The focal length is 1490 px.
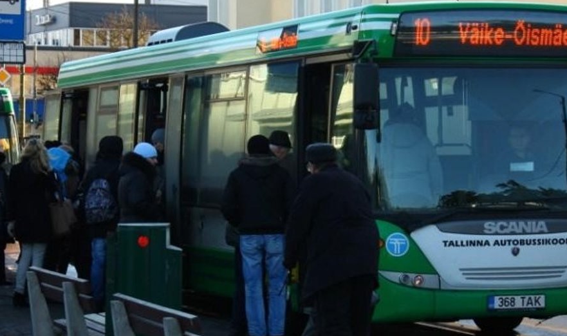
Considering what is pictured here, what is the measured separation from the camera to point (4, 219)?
16129 millimetres

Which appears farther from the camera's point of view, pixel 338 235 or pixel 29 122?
pixel 29 122

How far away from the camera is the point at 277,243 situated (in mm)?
12151

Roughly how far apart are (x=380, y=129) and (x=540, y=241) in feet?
4.84

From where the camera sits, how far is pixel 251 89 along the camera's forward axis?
1344cm

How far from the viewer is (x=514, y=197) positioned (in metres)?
11.3

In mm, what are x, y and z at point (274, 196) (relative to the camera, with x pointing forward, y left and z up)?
(12071, 73, -227)

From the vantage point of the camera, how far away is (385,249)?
36.4 ft

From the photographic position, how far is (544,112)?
1155cm

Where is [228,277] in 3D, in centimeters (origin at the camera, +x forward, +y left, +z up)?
(1369, 51, -100)

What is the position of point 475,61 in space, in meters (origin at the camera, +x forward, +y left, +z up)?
(11.51, -1.49, 0.82)

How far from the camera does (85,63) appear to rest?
722 inches

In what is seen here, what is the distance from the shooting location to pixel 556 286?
1132cm

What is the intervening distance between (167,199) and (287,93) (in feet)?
9.29

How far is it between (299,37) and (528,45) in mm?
1989

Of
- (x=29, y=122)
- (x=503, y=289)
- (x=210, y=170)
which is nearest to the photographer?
(x=503, y=289)

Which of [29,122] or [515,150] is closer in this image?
[515,150]

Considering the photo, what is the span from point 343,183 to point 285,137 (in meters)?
2.90

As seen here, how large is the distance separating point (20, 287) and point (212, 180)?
255cm

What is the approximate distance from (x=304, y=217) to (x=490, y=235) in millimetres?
2456

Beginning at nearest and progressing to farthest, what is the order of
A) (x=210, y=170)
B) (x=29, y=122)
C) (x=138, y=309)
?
(x=138, y=309)
(x=210, y=170)
(x=29, y=122)

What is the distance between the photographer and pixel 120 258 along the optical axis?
8738 millimetres

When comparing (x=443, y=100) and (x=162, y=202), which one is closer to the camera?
(x=443, y=100)
